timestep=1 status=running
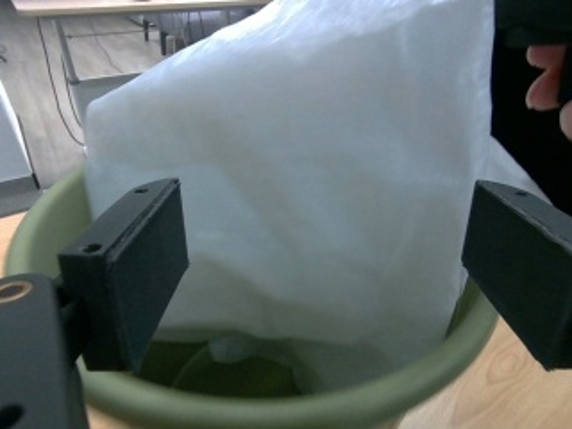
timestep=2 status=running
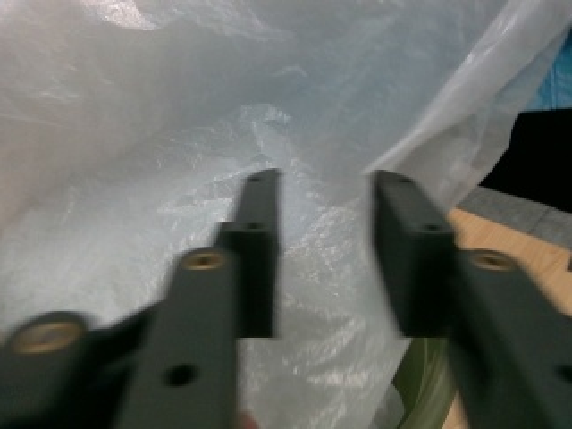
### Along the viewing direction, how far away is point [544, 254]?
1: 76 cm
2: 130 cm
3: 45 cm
3

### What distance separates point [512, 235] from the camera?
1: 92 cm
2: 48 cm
2

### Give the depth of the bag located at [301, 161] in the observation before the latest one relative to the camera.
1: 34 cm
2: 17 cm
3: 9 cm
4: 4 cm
2

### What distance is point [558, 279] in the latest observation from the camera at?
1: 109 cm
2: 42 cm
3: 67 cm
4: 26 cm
2

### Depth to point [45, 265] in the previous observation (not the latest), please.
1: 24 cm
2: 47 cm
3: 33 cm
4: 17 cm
4

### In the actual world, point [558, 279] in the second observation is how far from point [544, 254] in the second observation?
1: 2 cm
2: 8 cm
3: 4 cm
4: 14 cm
3

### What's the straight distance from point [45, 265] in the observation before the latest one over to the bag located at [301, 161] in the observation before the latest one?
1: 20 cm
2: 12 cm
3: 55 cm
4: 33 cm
2

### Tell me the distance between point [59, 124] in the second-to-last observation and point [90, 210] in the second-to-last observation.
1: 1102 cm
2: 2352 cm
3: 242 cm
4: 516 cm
3

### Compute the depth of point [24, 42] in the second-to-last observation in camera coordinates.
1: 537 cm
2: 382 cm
2

